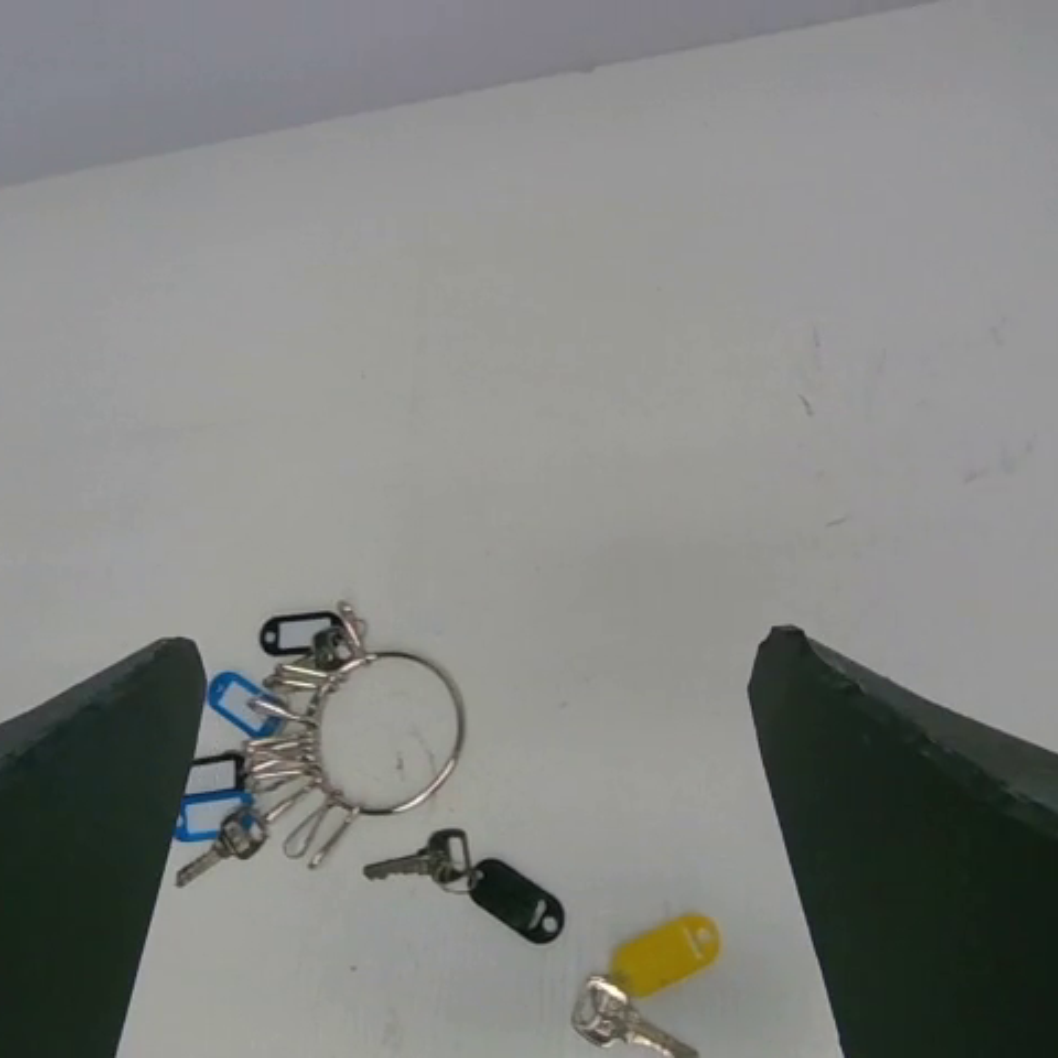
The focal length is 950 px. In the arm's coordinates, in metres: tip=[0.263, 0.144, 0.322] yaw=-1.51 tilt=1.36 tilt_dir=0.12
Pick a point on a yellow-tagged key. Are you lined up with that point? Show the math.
Yellow-tagged key: pixel (671, 953)
Going straight down, the gripper lands at: (669, 887)
Offset right in the picture ~ -0.001 m
Offset up in the picture ~ -0.026 m
Picture right, in the arm's axes = (cos(yaw), sin(yaw)) = (cos(-1.51), sin(-1.51)) = (0.061, -0.998)
Picture up, in the arm's axes = (-sin(yaw), cos(yaw)) = (0.998, 0.061)
Move = offset right * picture right + offset up * picture up = -0.001 * (0.061, -0.998) + (-0.026) * (0.998, 0.061) = (-0.026, -0.001) m
Goal = tip + move = (0.263, 0.144) + (-0.026, -0.001) = (0.237, 0.143) m
Length of the move = sqrt((-0.026)**2 + (-0.001)**2) = 0.026 m
Lined up (within 0.02 m)? 0.026 >= 0.02, so no
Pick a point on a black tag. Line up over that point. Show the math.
Black tag: pixel (510, 898)
Going straight down, the gripper lands at: (669, 887)
Offset right in the picture ~ -0.069 m
Offset up in the picture ~ -0.002 m
Picture right, in the arm's axes = (cos(yaw), sin(yaw)) = (cos(-1.51), sin(-1.51)) = (0.061, -0.998)
Picture up, in the arm's axes = (-sin(yaw), cos(yaw)) = (0.998, 0.061)
Move = offset right * picture right + offset up * picture up = -0.069 * (0.061, -0.998) + (-0.002) * (0.998, 0.061) = (-0.006, 0.069) m
Goal = tip + move = (0.263, 0.144) + (-0.006, 0.069) = (0.257, 0.213) m
Length of the move = sqrt((-0.006)**2 + 0.069**2) = 0.069 m
Lined up already (within 0.02 m)? 0.069 >= 0.02, so no
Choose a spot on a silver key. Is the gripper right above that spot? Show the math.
Silver key: pixel (607, 1012)
Going straight down, the gripper lands at: (669, 887)
Offset right in the picture ~ -0.030 m
Offset up in the picture ~ -0.048 m
Picture right, in the arm's axes = (cos(yaw), sin(yaw)) = (cos(-1.51), sin(-1.51)) = (0.061, -0.998)
Picture up, in the arm's axes = (-sin(yaw), cos(yaw)) = (0.998, 0.061)
Move = offset right * picture right + offset up * picture up = -0.030 * (0.061, -0.998) + (-0.048) * (0.998, 0.061) = (-0.050, 0.027) m
Goal = tip + move = (0.263, 0.144) + (-0.050, 0.027) = (0.213, 0.171) m
Length of the move = sqrt((-0.050)**2 + 0.027**2) = 0.057 m
Lined up (within 0.02 m)? 0.057 >= 0.02, so no
